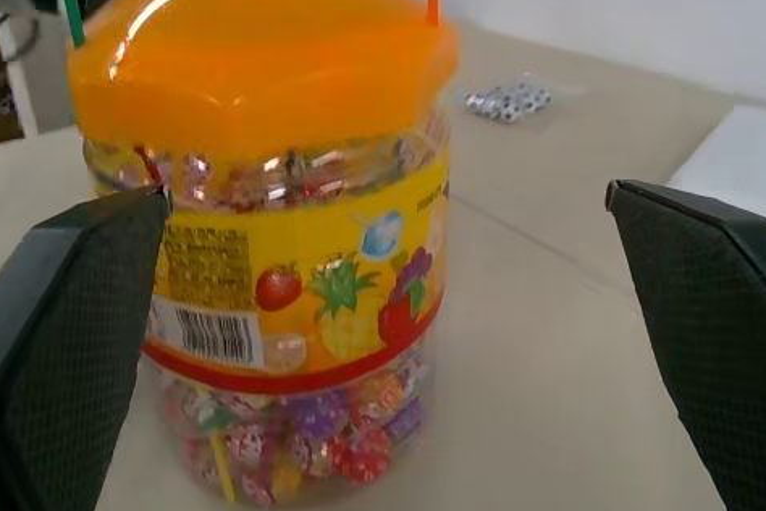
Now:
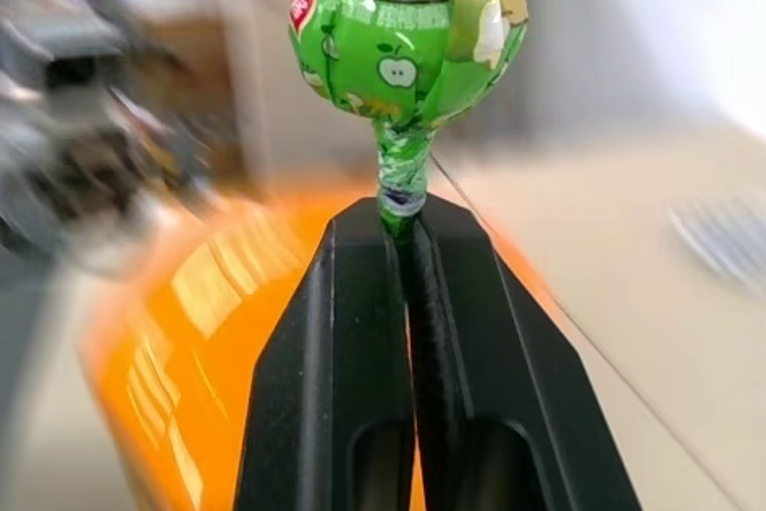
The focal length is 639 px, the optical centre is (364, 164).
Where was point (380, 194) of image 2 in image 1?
moved
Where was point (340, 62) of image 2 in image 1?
moved
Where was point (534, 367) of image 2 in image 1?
on the gripper
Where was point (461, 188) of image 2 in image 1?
hidden
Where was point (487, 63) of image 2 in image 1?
moved
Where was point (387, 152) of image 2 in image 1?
moved
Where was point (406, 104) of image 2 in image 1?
moved
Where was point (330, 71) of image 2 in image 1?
moved
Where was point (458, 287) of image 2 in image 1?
on the gripper
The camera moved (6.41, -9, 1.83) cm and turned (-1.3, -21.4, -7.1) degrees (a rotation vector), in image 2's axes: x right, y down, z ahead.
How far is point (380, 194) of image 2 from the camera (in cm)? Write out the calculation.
In image 1: it moved, so can't triangulate
Depth by eye ≈ 8.8 cm
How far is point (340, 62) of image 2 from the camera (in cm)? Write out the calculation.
In image 1: it moved, so can't triangulate
Depth by eye ≈ 8.1 cm
